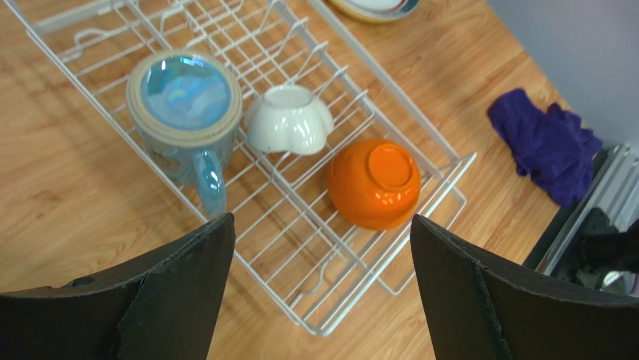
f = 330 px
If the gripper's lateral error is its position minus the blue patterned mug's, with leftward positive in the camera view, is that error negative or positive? negative
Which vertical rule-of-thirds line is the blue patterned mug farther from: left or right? right
